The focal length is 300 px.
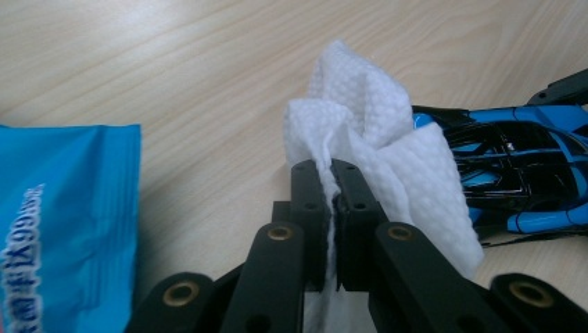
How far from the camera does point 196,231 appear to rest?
5.11 inches

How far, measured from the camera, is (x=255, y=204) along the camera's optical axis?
0.138 metres

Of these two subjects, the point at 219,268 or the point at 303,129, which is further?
the point at 219,268

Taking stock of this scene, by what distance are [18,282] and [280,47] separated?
15.9cm

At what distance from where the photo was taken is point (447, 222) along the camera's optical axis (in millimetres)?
90

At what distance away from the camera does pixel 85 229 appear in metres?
0.090

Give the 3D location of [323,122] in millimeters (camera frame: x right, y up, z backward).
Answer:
(10, 15, -100)

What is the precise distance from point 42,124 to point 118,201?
82 mm

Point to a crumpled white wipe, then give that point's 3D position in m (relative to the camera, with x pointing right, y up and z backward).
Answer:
(377, 163), at (0.026, 0.001, -0.095)

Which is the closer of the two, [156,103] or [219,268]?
[219,268]

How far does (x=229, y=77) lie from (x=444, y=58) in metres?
0.140

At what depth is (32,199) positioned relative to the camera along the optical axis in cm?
8.6

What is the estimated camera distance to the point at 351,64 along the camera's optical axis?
122 mm

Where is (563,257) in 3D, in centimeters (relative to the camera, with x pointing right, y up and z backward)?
(13.2, -4.4, -14.7)

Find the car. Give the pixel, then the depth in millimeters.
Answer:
(517,169), 124 millimeters

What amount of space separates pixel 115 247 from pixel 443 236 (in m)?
0.100

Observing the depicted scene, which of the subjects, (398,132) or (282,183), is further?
(282,183)

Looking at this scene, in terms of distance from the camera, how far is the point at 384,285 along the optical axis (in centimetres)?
6.6

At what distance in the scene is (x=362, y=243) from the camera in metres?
0.073
